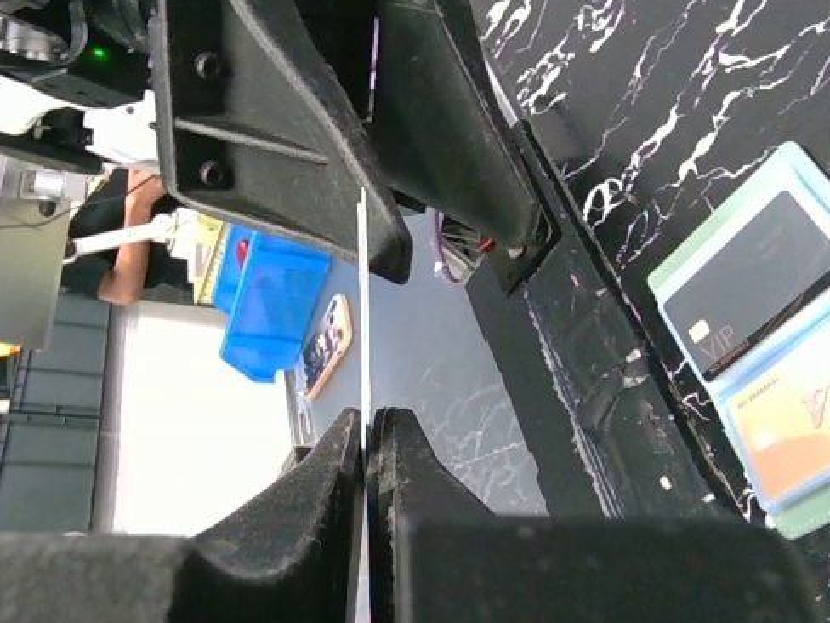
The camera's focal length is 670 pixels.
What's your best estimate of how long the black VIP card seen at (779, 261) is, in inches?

3.2 inches

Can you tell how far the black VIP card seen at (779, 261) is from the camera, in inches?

12.1 inches

